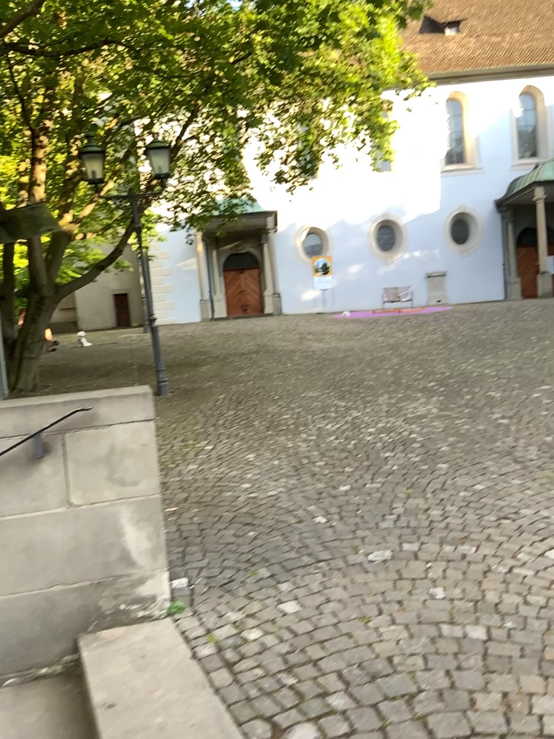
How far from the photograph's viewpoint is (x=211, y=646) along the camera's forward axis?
86.7 inches

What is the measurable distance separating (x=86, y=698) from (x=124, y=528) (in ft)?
2.01

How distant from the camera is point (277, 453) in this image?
4.90 m

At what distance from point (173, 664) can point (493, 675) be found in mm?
1047

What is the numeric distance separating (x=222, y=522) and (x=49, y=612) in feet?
4.04

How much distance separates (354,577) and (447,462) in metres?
1.84

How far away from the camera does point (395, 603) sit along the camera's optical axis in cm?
240

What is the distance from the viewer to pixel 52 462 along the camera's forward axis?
2436 mm

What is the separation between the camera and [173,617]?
2.44 metres

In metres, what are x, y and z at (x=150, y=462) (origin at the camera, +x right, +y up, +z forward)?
(-0.52, -0.41, 2.54)

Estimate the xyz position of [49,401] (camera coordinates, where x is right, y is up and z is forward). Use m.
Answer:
(-0.91, -0.16, 2.49)

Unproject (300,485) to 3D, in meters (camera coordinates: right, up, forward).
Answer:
(0.16, -0.81, 4.06)

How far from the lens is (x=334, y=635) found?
7.24 feet

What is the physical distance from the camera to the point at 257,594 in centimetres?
258

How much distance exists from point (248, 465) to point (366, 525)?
1.56 metres

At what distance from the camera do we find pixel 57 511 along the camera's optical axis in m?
2.44

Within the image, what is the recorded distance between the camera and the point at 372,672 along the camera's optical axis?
77.4 inches

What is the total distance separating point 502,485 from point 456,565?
45.6 inches
